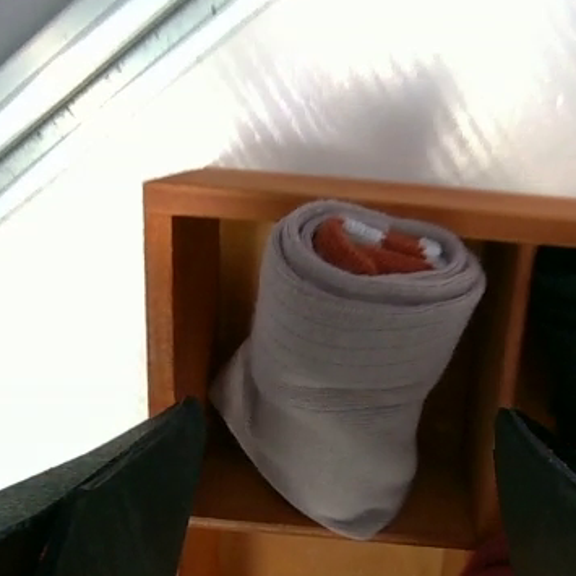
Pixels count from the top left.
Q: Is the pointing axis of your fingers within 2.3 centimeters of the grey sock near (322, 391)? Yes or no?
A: yes
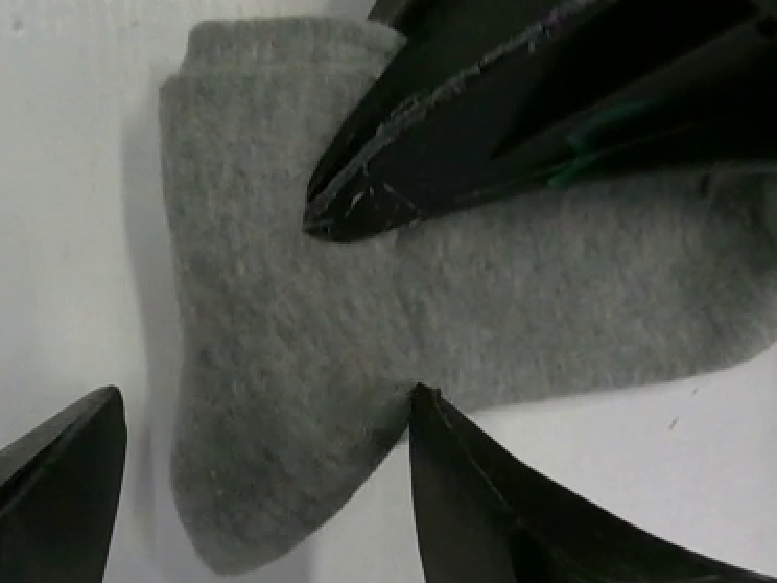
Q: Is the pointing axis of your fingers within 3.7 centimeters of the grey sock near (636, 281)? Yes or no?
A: no
